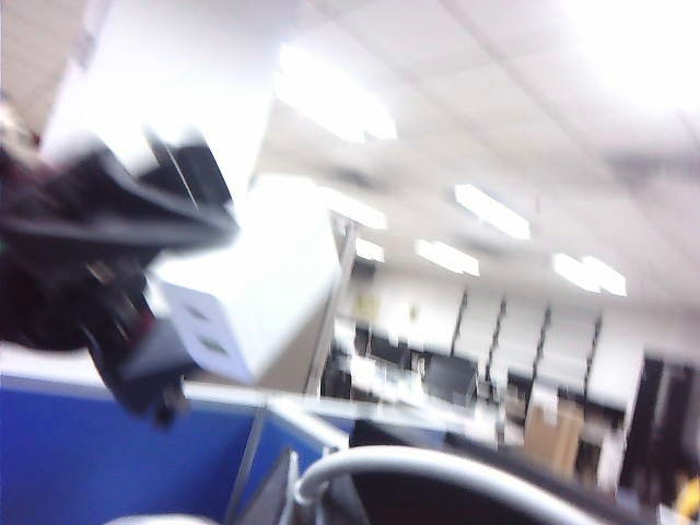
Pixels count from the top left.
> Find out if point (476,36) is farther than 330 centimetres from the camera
no
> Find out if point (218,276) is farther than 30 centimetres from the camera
no
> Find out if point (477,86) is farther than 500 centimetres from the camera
no
